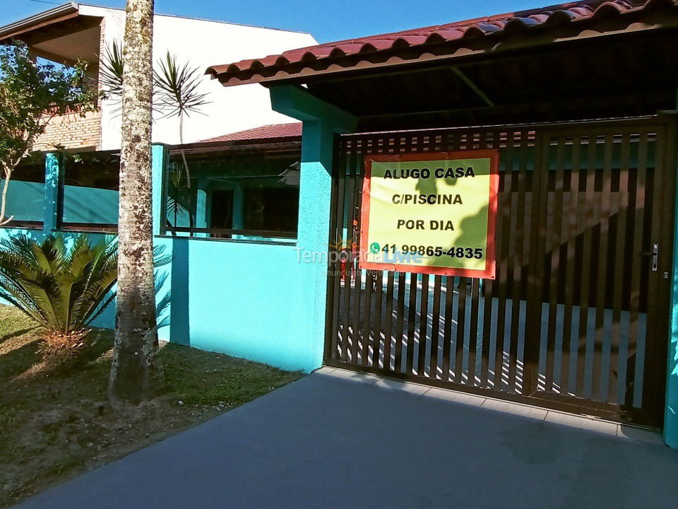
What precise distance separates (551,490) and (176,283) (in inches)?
191

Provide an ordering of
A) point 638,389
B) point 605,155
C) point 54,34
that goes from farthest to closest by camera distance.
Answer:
point 54,34, point 638,389, point 605,155

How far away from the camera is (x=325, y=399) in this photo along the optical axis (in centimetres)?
431

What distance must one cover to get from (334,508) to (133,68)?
371 cm

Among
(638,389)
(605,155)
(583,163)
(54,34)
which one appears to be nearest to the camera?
(605,155)

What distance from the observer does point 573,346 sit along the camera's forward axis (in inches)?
246

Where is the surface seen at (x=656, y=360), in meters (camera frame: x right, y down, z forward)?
(2.35, 0.79, 3.53)

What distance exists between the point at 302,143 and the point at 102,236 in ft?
12.3

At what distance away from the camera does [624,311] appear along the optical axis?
899 centimetres

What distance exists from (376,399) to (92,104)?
6.20 meters

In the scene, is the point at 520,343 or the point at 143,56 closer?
the point at 143,56

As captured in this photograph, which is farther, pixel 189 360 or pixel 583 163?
pixel 583 163

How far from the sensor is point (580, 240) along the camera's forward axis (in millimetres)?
9436

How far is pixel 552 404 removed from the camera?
3.97 meters

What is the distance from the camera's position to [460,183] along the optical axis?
4379mm

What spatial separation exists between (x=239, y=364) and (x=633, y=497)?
3.84 meters

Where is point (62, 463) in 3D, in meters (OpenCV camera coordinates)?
(-1.77, 1.34, 3.24)

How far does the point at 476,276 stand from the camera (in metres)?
4.25

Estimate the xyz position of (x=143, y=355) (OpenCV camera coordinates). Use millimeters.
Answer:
(-1644, 848, 4223)

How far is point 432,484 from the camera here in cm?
291

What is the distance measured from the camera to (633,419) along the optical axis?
3.65 meters

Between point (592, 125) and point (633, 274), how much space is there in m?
1.20

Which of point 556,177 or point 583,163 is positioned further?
point 583,163
